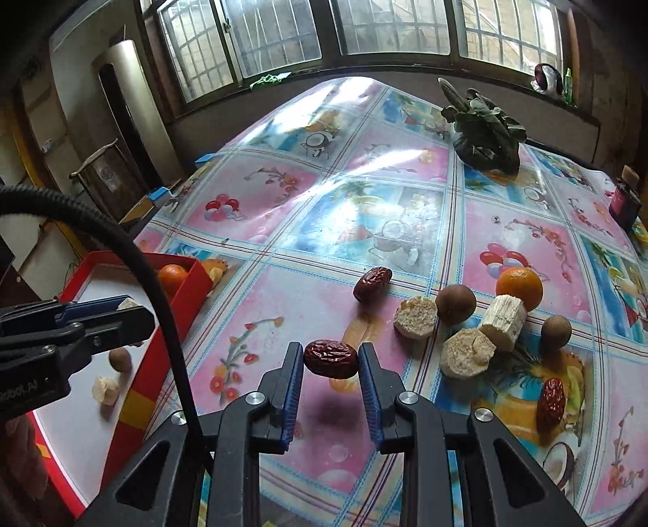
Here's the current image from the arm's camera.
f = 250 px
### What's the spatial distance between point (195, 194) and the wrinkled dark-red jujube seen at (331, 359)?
Estimated: 0.287 metres.

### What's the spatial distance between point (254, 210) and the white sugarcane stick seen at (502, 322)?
Estimated: 0.258 metres.

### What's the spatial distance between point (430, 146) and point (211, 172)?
Estimated: 0.320 metres.

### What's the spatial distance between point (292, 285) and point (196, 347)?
Estimated: 0.088 metres.

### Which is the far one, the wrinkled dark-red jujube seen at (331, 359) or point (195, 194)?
That would be point (195, 194).

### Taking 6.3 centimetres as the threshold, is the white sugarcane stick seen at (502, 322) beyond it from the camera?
Yes

